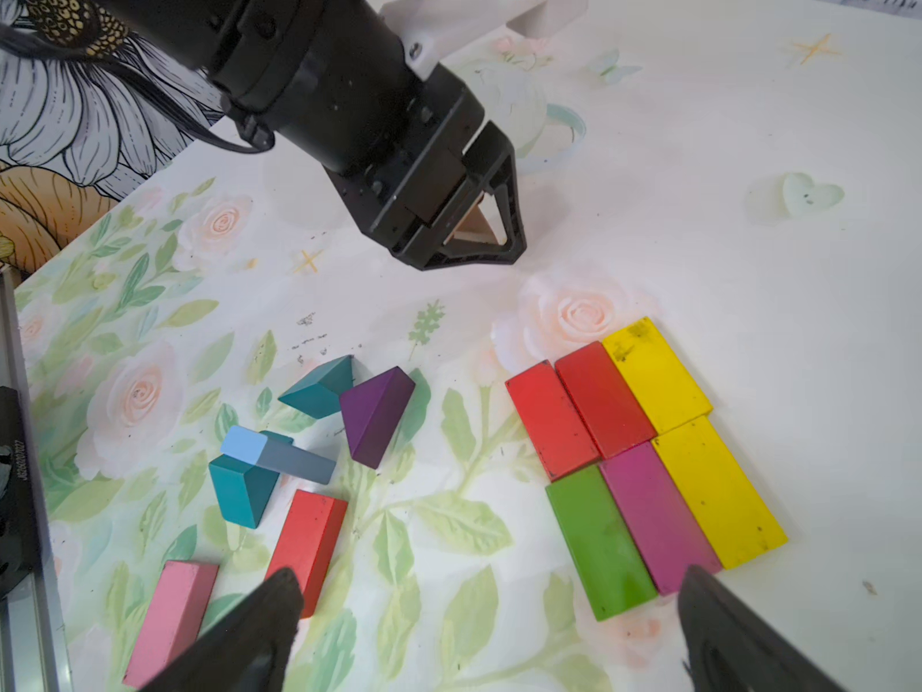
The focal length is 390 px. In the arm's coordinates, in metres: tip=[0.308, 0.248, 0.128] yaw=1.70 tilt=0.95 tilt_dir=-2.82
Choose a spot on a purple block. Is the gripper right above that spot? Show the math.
Purple block: at (668, 537)
Where the gripper would land: (550, 576)
Error right in the image ≈ 0.057 m
Error up in the image ≈ 0.017 m
Image right, in the arm's axes = (cos(yaw), sin(yaw)) = (cos(1.70), sin(1.70)) = (-0.129, 0.992)
Image up, in the arm's axes = (-sin(yaw), cos(yaw)) = (-0.992, -0.129)
Move = error right · image right + error up · image up = 0.057 · (-0.129, 0.992) + 0.017 · (-0.992, -0.129) = (-0.024, 0.054) m
Target = tip + move = (0.308, 0.248) + (-0.024, 0.054) = (0.284, 0.302) m
Length of the move = √((-0.024)² + 0.054²) = 0.059 m
Lined up (within 0.02 m)? 0.059 ≥ 0.02, so no
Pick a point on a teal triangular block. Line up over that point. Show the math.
Teal triangular block: at (315, 392)
Where the gripper would land: (550, 576)
Error right in the image ≈ -0.138 m
Error up in the image ≈ 0.095 m
Image right, in the arm's axes = (cos(yaw), sin(yaw)) = (cos(1.70), sin(1.70)) = (-0.129, 0.992)
Image up, in the arm's axes = (-sin(yaw), cos(yaw)) = (-0.992, -0.129)
Move = error right · image right + error up · image up = -0.138 · (-0.129, 0.992) + 0.095 · (-0.992, -0.129) = (-0.076, -0.149) m
Target = tip + move = (0.308, 0.248) + (-0.076, -0.149) = (0.232, 0.099) m
Length of the move = √((-0.076)² + (-0.149)²) = 0.167 m
Lined up before moving (within 0.02 m)? 0.167 ≥ 0.02, so no
